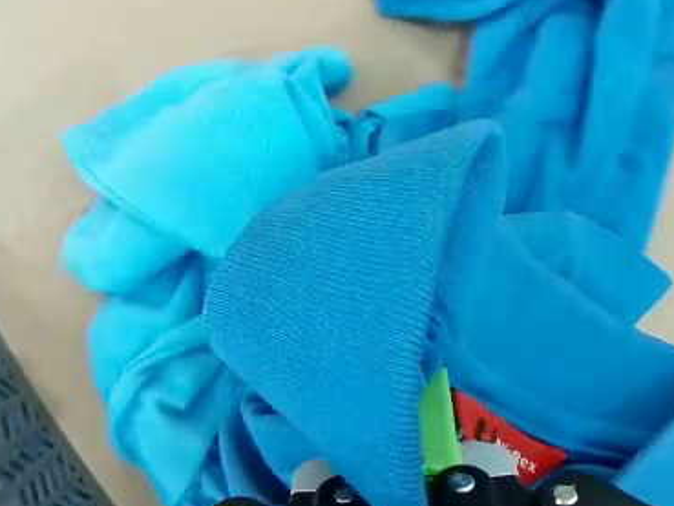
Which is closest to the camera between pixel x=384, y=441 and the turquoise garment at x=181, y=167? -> Pixel x=384, y=441.
